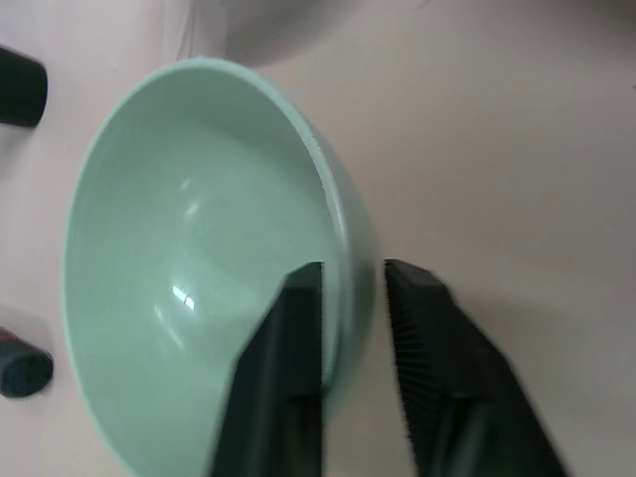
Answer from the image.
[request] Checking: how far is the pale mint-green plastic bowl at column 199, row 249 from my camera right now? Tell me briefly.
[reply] Approximately 0.164 m.
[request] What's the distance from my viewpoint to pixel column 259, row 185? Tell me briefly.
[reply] 0.148 m.
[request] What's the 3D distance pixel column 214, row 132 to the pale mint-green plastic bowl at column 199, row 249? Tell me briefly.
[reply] Looks like 0.051 m.
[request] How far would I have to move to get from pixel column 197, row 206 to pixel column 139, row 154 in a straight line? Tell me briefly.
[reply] Close to 0.030 m.
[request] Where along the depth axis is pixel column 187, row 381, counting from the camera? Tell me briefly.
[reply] Close to 0.155 m.
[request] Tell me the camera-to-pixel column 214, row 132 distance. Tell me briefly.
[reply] The camera is 0.138 m from pixel column 214, row 132.
